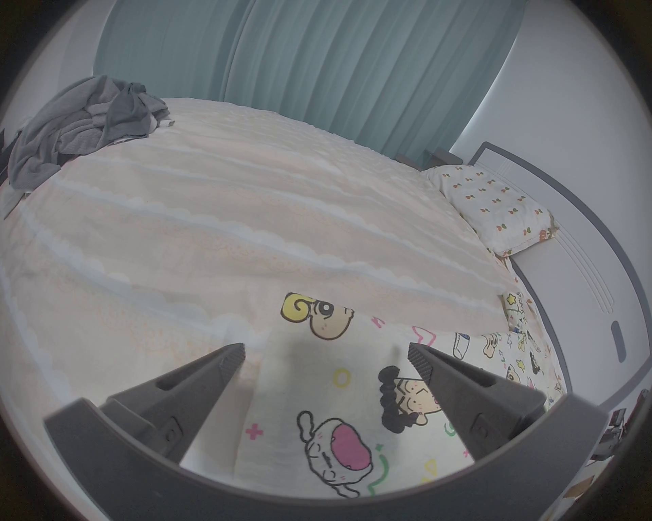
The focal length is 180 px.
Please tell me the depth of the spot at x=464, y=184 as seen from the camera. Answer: ~665 millimeters.
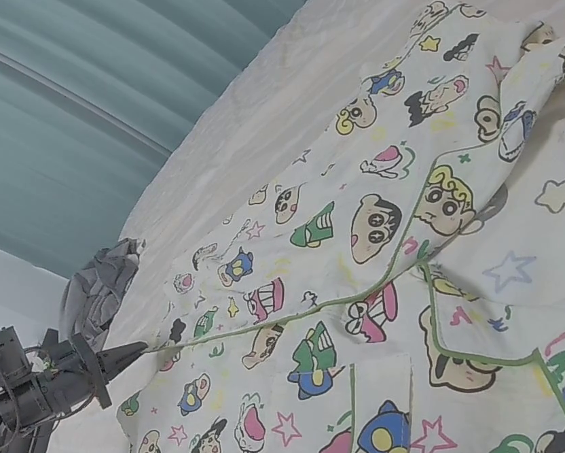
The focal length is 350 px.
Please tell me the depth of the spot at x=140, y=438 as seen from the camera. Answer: ~341 millimeters.
